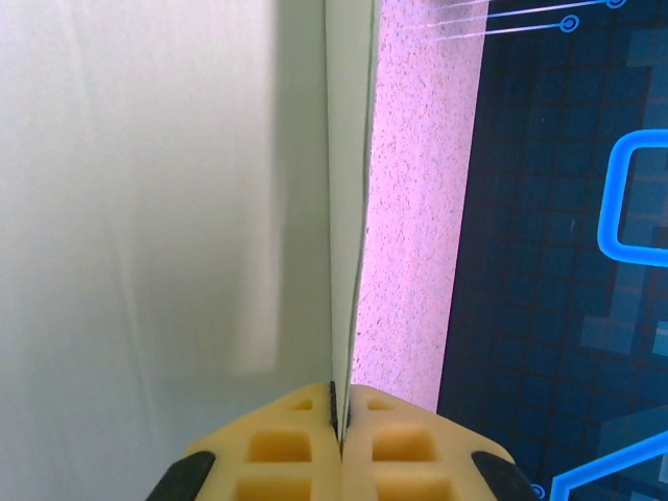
The thin green panel at (157,209) is how far from the camera?
It's roughly 5.3 in from the lens.

Point (610,113) is how far from the camera?
It's roughly 16.3 in from the lens.

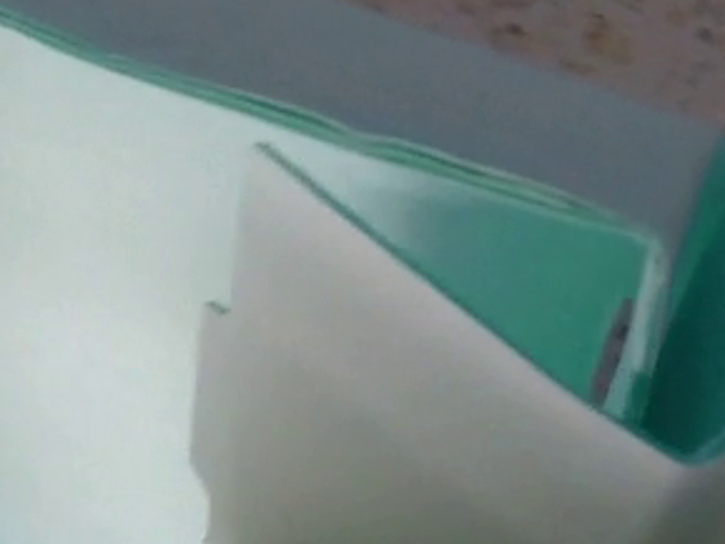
Point (437,532) is how far from the camera?
It's roughly 2.7 in from the lens.

Point (497,36) is how far from the camera?
It's roughly 6.0 in from the lens.

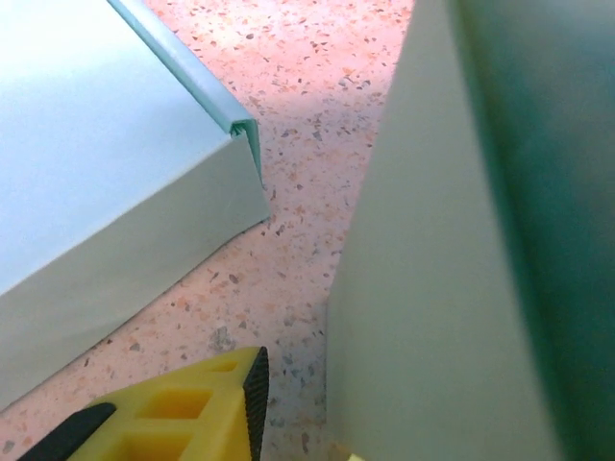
Point (226,186) is how far from the camera?
It's roughly 3.9 in from the lens.

The light blue box at (96,144) is how far from the camera?
It's roughly 3.4 in from the lens.

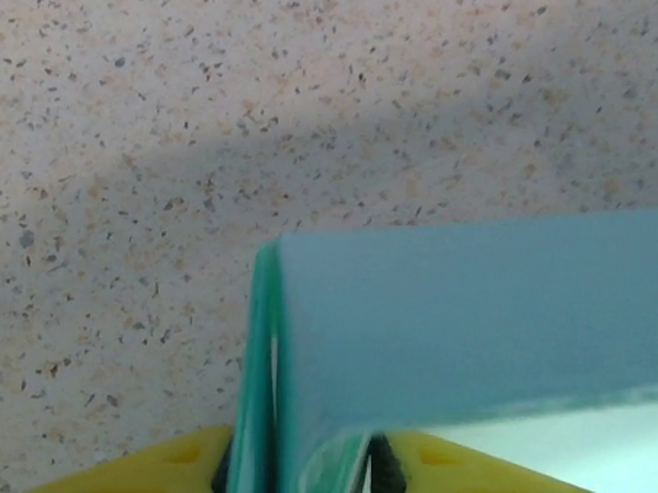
Point (425,96) is how far from the camera?
It's roughly 7.0 in from the lens.

Point (524,435) is how far from the camera?
It's roughly 5.4 in from the lens.

